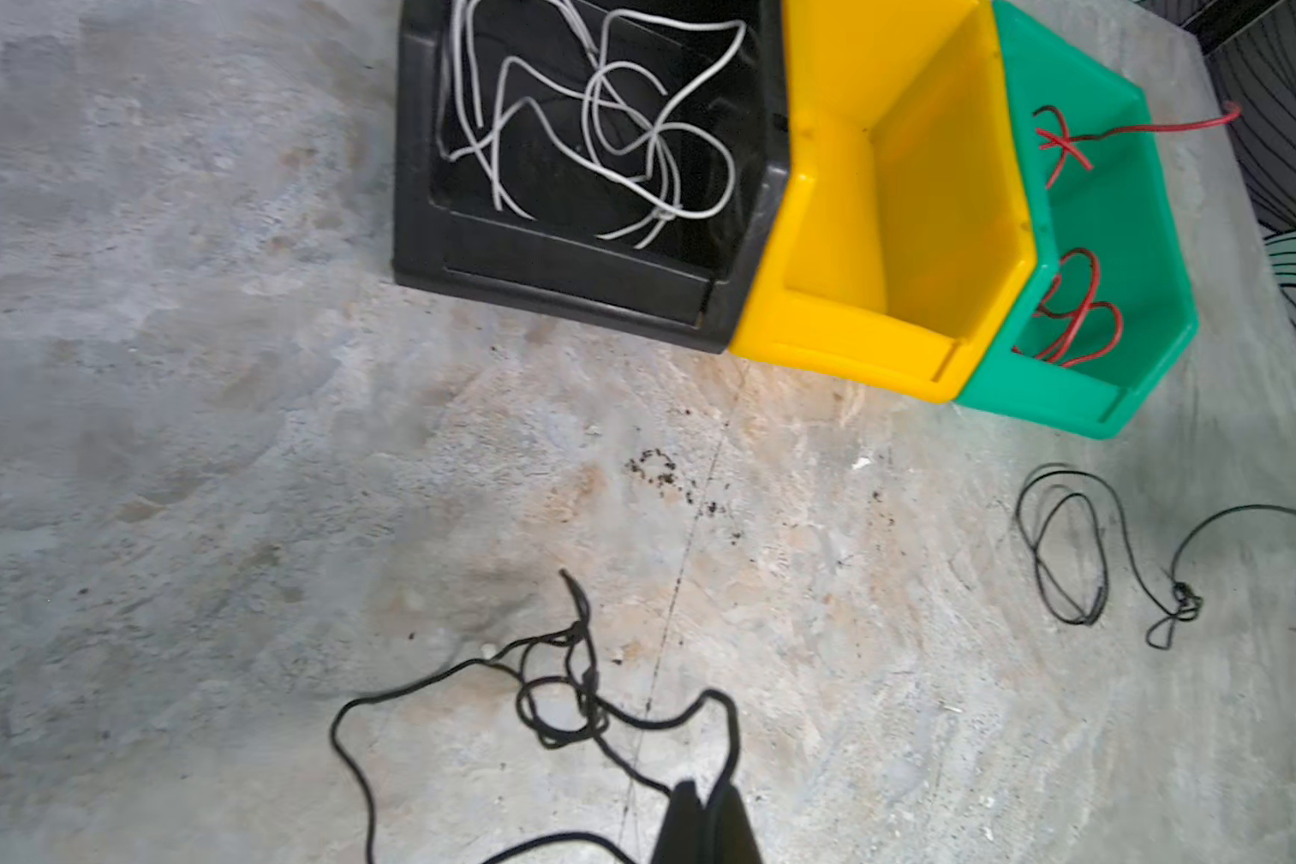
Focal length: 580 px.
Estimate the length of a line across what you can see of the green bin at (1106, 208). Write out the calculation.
True size: about 18.4 cm
Edge pixels: (1071, 431), (1105, 68)
Size in the image = sqrt((1105 - 1071)^2 + (431 - 68)^2) = 365 px
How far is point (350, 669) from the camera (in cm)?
18.0
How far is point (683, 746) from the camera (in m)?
0.217
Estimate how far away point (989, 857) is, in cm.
26.3
